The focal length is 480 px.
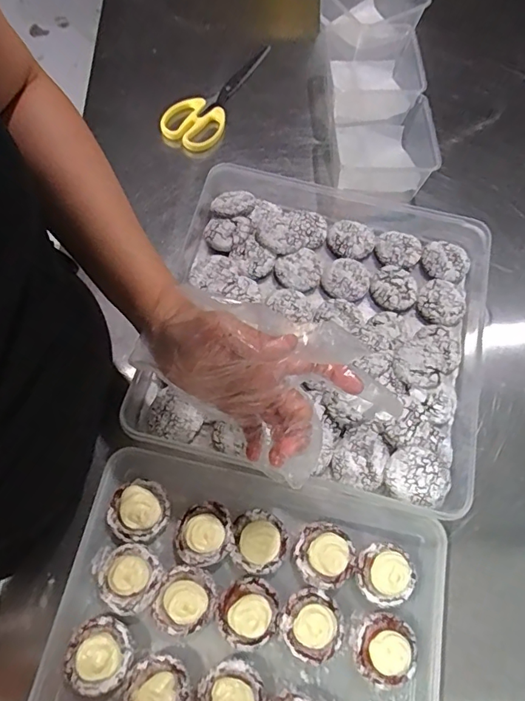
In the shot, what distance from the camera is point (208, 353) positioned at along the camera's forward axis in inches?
11.62

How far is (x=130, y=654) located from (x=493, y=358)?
50.4cm

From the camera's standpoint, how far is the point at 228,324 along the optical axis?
0.29m

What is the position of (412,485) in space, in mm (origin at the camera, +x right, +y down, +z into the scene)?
(124, 112, 399)

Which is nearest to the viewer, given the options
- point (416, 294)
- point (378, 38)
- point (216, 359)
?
point (216, 359)

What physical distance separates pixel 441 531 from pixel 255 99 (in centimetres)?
53.0

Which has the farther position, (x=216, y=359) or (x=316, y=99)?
(x=316, y=99)

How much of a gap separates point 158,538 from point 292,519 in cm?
11.4

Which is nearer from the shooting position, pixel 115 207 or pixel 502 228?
pixel 115 207

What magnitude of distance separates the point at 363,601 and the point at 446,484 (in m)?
0.12

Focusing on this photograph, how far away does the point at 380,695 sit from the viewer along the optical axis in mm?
368

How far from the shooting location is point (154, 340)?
12.46 inches

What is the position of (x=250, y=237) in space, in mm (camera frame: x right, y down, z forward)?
(-12, -118, 496)

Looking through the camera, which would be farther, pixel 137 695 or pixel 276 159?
pixel 276 159

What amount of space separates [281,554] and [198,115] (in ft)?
1.63

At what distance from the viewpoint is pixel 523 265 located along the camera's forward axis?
21.07 inches

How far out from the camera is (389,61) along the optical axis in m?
0.61

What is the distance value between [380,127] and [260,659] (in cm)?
55.8

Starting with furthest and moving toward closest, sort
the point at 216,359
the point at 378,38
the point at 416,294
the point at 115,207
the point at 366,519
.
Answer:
the point at 378,38 > the point at 416,294 > the point at 366,519 > the point at 115,207 > the point at 216,359

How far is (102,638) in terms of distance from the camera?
1.159 ft

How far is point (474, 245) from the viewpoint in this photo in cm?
50.1

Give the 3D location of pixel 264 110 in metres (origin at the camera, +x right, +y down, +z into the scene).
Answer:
(0.002, -0.298, 0.593)

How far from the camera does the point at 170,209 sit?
0.53 m
